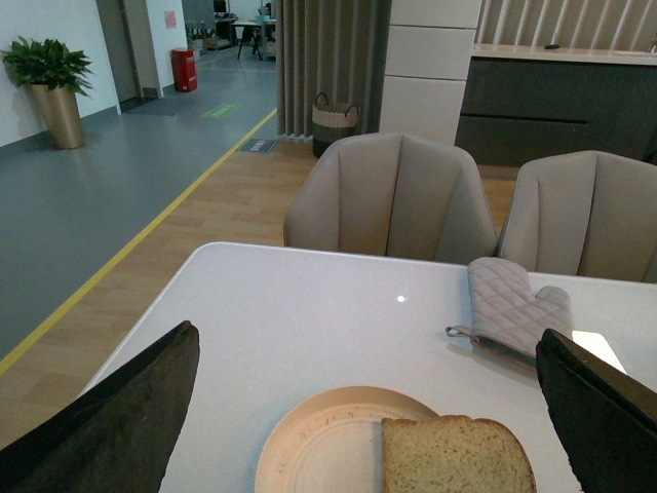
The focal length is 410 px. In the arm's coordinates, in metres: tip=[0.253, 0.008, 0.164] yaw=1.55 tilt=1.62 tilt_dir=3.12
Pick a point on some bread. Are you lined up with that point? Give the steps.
Bread: pixel (443, 454)
Going straight down, the gripper lands: below the picture
Gap right in the picture ~ 0.117 m
Gap up in the picture ~ 0.186 m
Picture right, in the arm's axes = (cos(yaw), sin(yaw)) = (cos(1.55), sin(1.55)) = (0.021, 1.000)
Picture up, in the arm's axes = (-sin(yaw), cos(yaw)) = (-1.000, 0.021)
Move = gap right * picture right + gap up * picture up = 0.117 * (0.021, 1.000) + 0.186 * (-1.000, 0.021) = (-0.184, 0.121) m
Goal = tip + move = (0.253, 0.008) + (-0.184, 0.121) = (0.069, 0.129) m
Length of the move = sqrt((-0.184)**2 + 0.121**2) = 0.220 m
Lined up (within 0.02 m)? 0.220 >= 0.02, so no
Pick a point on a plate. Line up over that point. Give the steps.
Plate: pixel (322, 449)
Going straight down, the gripper lands: below the picture
Gap right in the picture ~ -0.003 m
Gap up in the picture ~ 0.219 m
Picture right, in the arm's axes = (cos(yaw), sin(yaw)) = (cos(1.55), sin(1.55)) = (0.021, 1.000)
Picture up, in the arm's axes = (-sin(yaw), cos(yaw)) = (-1.000, 0.021)
Move = gap right * picture right + gap up * picture up = -0.003 * (0.021, 1.000) + 0.219 * (-1.000, 0.021) = (-0.219, 0.002) m
Goal = tip + move = (0.253, 0.008) + (-0.219, 0.002) = (0.034, 0.010) m
Length of the move = sqrt((-0.219)**2 + 0.002**2) = 0.219 m
Lined up before the move (within 0.02 m)? 0.219 >= 0.02, so no
